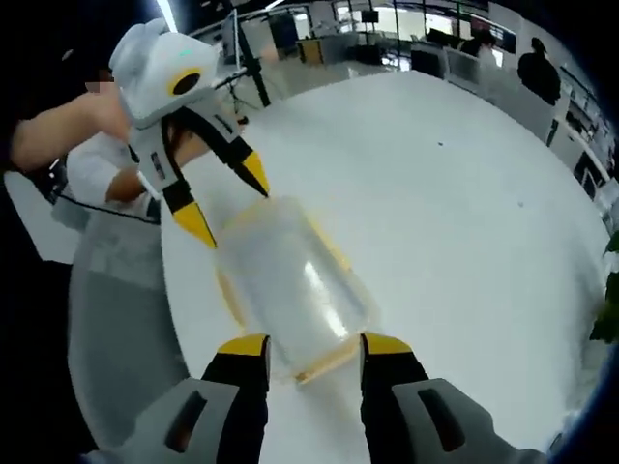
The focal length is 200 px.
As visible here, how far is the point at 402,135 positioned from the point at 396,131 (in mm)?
20

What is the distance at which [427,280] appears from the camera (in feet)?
0.713

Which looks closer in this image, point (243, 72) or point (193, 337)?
point (193, 337)

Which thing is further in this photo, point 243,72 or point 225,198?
point 243,72

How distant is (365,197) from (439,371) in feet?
0.847

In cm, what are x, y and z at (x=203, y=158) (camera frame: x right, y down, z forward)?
(-29.5, -21.8, 46.4)

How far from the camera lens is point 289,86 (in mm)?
2664

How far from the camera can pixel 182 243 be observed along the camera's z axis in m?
0.319

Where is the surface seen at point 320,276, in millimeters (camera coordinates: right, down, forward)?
(9, 46, 244)

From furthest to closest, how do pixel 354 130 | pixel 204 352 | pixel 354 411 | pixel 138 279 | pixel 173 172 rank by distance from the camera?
pixel 354 130 → pixel 138 279 → pixel 204 352 → pixel 354 411 → pixel 173 172

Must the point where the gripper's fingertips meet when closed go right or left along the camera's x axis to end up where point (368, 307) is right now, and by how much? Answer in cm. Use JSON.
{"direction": "right", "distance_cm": 5.2}

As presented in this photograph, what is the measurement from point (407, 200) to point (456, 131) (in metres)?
0.305

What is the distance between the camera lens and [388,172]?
0.316 meters

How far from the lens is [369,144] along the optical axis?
0.364 meters

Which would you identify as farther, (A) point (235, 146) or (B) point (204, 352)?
(B) point (204, 352)

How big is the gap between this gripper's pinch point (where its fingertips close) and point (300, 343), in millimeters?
103

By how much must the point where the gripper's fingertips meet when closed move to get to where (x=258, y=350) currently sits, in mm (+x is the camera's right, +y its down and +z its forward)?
(-37, -2, -43)

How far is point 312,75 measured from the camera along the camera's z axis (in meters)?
2.859

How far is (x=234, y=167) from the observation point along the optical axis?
19.0cm

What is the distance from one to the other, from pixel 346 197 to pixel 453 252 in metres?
0.175

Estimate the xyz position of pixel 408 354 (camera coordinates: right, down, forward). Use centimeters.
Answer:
(4.4, 5.3, 7.6)

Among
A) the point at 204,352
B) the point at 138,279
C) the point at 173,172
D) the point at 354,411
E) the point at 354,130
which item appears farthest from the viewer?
the point at 354,130

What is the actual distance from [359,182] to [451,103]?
0.541m

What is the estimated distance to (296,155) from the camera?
0.381 metres

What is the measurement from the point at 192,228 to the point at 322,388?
20.6 centimetres

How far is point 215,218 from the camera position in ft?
1.085

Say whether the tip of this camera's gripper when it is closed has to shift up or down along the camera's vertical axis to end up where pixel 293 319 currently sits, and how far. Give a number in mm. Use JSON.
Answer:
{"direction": "down", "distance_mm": 37}
